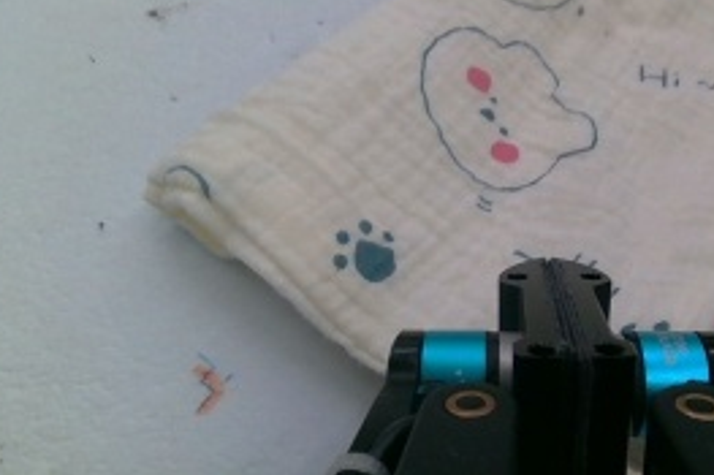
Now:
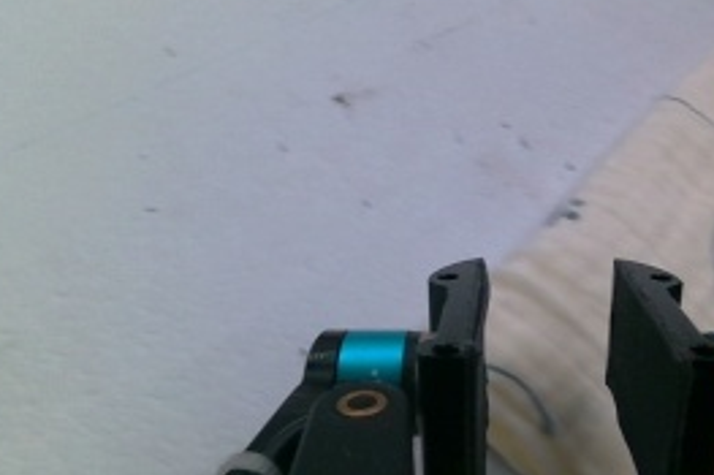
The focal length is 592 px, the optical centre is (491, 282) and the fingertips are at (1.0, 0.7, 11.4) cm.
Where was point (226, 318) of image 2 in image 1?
[25, 204]
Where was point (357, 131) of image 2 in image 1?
[169, 40]
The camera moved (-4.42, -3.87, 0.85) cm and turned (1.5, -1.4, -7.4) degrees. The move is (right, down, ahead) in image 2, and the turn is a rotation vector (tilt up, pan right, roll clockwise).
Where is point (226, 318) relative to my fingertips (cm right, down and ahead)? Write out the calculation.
Same point in image 1: (25, 204)
Lens distortion: small
Without the rotation = (25, 204) rotated by (-1.5, 1.4, 7.4) degrees = (62, 164)
Parallax in x = 62 - 226 = -164 px
Pixels from centre = 62 - 491 = -429 px
Depth = (focal length * move right - pixels from centre * move ahead) / parallax = (592 * (-4.42) - (-429) * 0.85) / (-164) = (-2616.64 - (-364.65)) / (-164) = -2251.99 / (-164) = 13.7 cm
Right of the camera = (x - centre x) * depth / focal length = (226 - 491) * 13.7 / 592 = -6.1 cm
Down from the camera = (y - centre y) * depth / focal length = (318 - 282) * 13.7 / 592 = 0.8 cm
Offset = (right, down, depth) - fingertips = (-6.1, 0.8, 13.7) - (1.0, 0.7, 11.4) = (-7.1, 0.1, 2.3) cm
Between the fingers? no
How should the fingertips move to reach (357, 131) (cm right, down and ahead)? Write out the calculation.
Same point in image 1: (169, 40)
Lens distortion: small
Without the rotation = (169, 40) rotated by (-1.5, 1.4, 7.4) degrees = (223, 23)
Parallax in x = 223 - 357 = -134 px
Pixels from centre = 223 - 491 = -268 px
Depth = (focal length * move right - pixels from centre * move ahead) / parallax = (592 * (-4.42) - (-268) * 0.85) / (-134) = (-2616.64 - (-227.8)) / (-134) = -2388.84 / (-134) = 17.8 cm
Right of the camera = (x - centre x) * depth / focal length = (357 - 491) * 17.8 / 592 = -4.0 cm
Down from the camera = (y - centre y) * depth / focal length = (131 - 282) * 17.8 / 592 = -4.5 cm
Offset = (right, down, depth) - fingertips = (-4.0, -4.5, 17.8) - (1.0, 0.7, 11.4) = (-5.0, -5.2, 6.4) cm
Between the fingers? no
